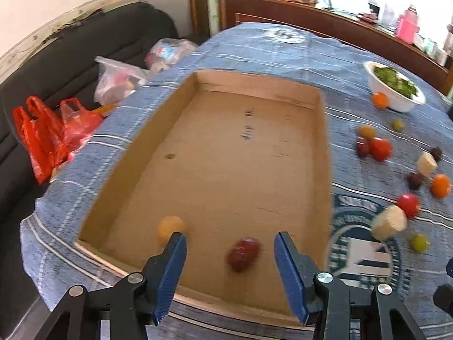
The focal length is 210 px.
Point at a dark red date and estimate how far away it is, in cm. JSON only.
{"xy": [244, 253], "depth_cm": 16.7}
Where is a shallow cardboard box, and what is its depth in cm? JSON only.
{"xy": [324, 177], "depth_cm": 19.9}
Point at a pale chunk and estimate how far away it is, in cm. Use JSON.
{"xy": [389, 222], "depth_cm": 16.3}
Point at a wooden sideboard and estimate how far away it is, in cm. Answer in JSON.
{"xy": [336, 29], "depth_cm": 62.3}
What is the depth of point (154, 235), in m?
0.192
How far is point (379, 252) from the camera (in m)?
0.175
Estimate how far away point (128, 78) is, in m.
0.703
